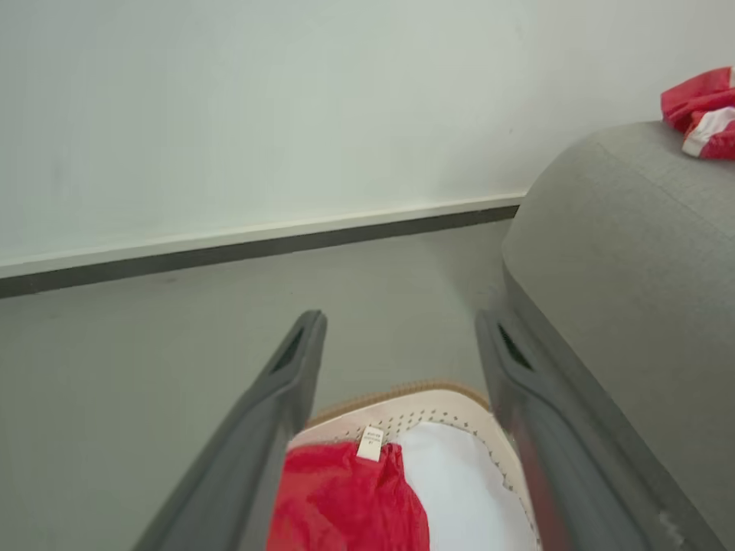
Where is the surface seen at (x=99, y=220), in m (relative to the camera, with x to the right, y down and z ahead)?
(-0.392, -0.081, 0.561)

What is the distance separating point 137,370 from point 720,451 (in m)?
0.702

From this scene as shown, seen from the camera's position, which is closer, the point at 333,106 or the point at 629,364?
the point at 629,364

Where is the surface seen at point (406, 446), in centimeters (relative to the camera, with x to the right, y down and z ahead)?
(4.5, 19.9, 42.1)

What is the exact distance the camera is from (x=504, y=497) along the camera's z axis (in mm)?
368

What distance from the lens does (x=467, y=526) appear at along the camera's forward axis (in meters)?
0.366

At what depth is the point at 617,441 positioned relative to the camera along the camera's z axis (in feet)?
1.526

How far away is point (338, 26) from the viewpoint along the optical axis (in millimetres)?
495

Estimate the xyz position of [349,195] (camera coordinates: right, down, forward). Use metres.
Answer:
(-0.031, -0.144, 0.685)

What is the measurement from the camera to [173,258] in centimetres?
64.6

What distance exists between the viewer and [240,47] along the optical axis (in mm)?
475

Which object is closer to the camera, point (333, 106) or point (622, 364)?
point (622, 364)

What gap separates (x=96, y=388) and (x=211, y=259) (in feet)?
0.860

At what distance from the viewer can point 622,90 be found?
72.1cm

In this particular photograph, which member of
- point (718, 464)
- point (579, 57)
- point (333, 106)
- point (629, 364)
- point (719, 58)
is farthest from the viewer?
point (719, 58)

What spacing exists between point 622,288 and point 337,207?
1.547 feet

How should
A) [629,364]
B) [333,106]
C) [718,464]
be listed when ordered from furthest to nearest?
[333,106] > [629,364] > [718,464]

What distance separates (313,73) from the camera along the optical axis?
525 mm

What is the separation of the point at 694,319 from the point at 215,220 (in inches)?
25.84

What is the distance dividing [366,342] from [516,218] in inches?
12.20

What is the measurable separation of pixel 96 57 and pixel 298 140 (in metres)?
0.257

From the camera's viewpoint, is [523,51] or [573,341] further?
[523,51]

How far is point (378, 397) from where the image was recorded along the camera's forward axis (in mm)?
372
